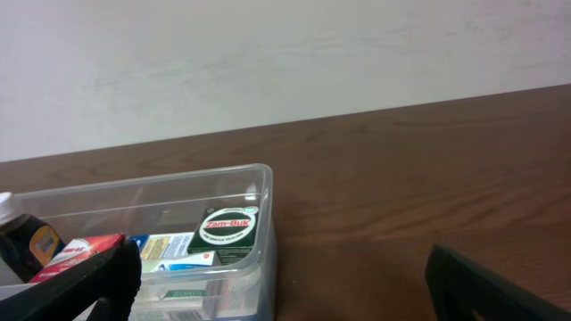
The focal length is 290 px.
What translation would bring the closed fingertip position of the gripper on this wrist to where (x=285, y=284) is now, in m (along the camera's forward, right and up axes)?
(0.187, 0.002, -0.088)

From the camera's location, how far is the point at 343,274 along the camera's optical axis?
0.921ft

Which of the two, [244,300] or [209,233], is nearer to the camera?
[244,300]

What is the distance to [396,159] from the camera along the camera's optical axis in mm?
437

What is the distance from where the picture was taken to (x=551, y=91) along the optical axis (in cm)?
54.6

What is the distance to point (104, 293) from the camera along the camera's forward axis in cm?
7.8

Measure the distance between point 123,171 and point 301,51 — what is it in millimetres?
407

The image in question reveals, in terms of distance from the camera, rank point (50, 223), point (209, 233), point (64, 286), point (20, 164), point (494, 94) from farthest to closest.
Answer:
1. point (20, 164)
2. point (494, 94)
3. point (50, 223)
4. point (209, 233)
5. point (64, 286)

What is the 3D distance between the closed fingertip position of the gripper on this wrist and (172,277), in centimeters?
16.2

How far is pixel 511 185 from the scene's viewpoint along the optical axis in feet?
1.139

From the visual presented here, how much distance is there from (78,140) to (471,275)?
790 mm

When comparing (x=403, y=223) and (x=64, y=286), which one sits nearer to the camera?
(x=64, y=286)

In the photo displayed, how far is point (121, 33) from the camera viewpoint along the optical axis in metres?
0.541

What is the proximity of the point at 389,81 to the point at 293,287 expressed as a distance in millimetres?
449

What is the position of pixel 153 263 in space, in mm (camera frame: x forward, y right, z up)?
(288, -130, -104)

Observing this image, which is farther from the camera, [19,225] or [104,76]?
[104,76]

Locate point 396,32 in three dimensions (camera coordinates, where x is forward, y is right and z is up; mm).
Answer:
(524, 207, 231)

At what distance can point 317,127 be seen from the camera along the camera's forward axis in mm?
575

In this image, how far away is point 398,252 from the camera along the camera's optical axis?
29.2 cm

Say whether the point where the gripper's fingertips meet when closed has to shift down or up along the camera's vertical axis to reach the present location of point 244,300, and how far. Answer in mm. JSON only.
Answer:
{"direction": "down", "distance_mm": 79}

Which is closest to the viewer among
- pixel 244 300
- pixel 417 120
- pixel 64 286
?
pixel 64 286

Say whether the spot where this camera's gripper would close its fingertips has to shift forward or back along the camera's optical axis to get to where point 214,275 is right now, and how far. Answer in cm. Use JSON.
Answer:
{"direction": "forward", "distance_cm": 11.9}

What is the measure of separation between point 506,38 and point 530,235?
0.414m

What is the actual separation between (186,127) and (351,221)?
44.1cm

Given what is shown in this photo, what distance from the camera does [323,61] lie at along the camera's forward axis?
0.554m

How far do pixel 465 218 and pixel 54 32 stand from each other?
741 mm

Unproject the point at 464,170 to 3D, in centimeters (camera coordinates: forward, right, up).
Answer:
(38.5, 24.3, -1.5)
